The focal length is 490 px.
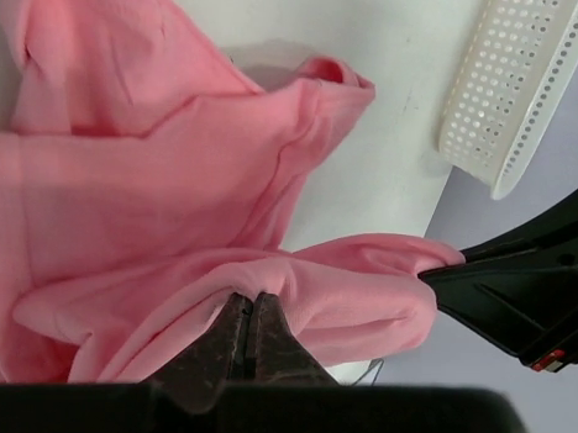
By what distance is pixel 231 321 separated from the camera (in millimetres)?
114

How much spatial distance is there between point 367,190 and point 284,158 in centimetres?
21.1

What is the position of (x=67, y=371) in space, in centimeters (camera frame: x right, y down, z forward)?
(-10.2, 7.2, 21.6)

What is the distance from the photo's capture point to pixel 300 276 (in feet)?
0.525

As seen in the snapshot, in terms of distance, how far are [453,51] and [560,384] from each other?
551 mm

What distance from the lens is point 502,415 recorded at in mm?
33

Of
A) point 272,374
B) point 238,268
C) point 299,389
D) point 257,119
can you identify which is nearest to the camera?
point 299,389

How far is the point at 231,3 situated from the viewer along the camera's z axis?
23.3cm

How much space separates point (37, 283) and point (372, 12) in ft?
0.911

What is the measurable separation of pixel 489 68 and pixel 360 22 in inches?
10.08

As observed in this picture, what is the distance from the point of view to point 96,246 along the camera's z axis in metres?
0.213

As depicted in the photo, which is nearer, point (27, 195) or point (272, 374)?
point (272, 374)

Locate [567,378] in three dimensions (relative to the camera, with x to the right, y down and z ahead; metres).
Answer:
(0.429, 0.249, 0.739)

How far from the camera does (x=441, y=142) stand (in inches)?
23.01

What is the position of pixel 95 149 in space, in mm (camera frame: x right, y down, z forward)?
(-76, -26, 190)

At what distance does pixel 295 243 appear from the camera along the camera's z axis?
40.0 cm

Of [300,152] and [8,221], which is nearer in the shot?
[8,221]

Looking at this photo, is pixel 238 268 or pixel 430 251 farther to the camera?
pixel 430 251

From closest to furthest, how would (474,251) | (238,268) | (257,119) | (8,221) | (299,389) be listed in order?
1. (299,389)
2. (238,268)
3. (8,221)
4. (257,119)
5. (474,251)

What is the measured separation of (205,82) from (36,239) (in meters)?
0.097

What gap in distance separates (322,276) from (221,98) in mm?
105

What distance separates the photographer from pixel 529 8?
501 millimetres

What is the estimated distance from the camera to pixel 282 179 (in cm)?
29.6
